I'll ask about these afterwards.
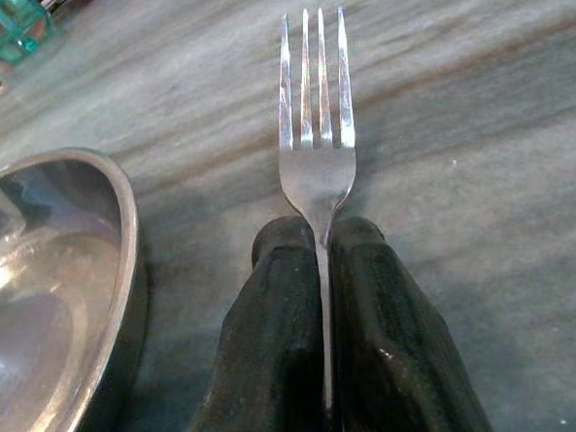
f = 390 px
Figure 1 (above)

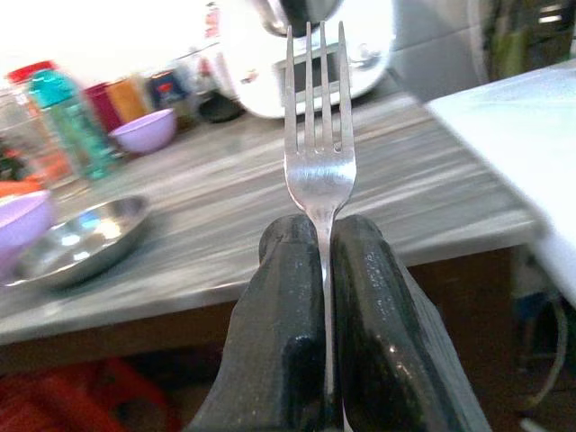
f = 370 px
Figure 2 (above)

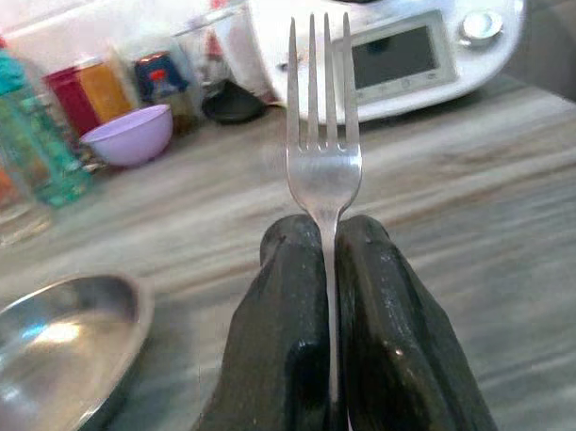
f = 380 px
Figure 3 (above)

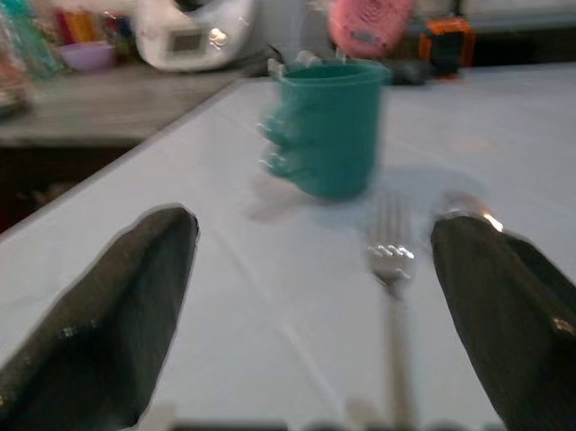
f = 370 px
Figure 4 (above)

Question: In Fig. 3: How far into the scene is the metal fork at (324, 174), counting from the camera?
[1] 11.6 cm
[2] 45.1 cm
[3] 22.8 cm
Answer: 1

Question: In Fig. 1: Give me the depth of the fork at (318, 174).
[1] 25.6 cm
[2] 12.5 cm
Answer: 2

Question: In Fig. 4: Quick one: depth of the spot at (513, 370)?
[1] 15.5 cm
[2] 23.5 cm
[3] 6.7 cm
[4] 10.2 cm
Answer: 3

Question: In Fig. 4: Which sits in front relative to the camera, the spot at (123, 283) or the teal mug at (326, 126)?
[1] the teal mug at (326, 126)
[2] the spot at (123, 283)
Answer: 2

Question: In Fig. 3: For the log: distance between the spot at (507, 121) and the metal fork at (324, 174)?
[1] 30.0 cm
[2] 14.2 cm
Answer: 1

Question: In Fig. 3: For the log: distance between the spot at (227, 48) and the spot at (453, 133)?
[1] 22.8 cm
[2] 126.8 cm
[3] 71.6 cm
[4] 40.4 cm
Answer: 4

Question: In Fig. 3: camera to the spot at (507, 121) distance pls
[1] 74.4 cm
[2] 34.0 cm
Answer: 2

